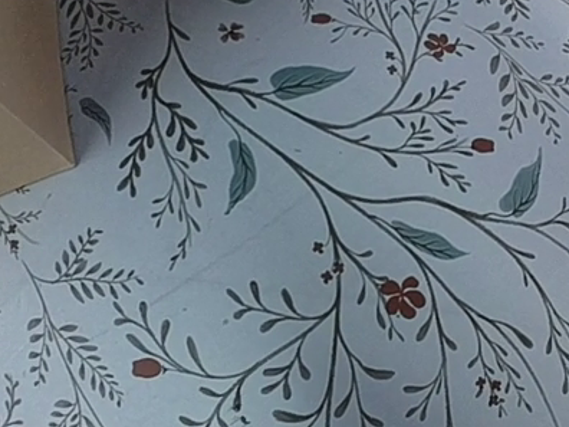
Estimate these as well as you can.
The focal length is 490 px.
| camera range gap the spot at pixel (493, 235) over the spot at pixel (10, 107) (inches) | 1.7 |
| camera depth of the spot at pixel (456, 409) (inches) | 6.2 |
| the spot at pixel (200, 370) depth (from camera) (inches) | 6.4 |
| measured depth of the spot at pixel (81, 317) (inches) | 6.6 |
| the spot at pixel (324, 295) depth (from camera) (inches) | 6.6 |
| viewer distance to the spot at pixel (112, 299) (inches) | 6.6 |
